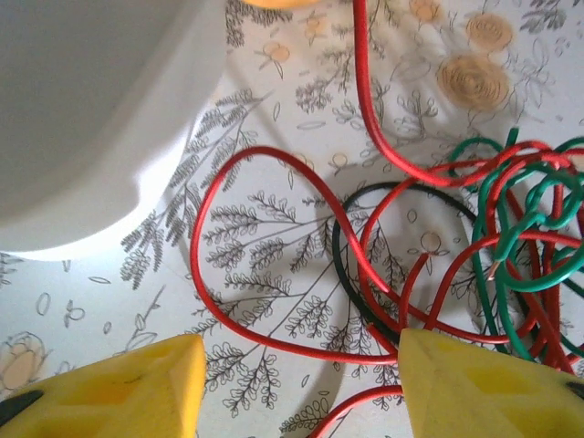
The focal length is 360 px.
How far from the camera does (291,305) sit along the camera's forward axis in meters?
0.141

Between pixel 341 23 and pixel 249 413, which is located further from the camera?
pixel 341 23

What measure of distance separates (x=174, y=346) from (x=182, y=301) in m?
0.060

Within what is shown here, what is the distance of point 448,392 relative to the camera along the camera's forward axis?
6.4 centimetres

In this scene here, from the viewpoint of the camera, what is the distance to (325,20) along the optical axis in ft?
0.653

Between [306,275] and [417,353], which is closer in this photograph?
[417,353]

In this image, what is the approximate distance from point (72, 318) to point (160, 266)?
3.7cm

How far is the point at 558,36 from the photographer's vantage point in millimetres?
203

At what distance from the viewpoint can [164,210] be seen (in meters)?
0.153

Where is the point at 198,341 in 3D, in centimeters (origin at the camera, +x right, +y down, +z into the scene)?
(-2.4, 3.1, 8.9)

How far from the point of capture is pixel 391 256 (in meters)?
0.150

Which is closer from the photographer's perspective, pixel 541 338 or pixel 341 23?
pixel 541 338

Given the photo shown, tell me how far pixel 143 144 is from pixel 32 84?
0.220ft

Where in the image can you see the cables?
(497, 195)

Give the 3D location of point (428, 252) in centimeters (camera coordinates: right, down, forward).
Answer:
(5.7, 1.4, 15.2)

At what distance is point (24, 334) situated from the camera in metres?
0.132

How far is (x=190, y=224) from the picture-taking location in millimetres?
151

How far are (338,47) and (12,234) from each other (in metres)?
0.177
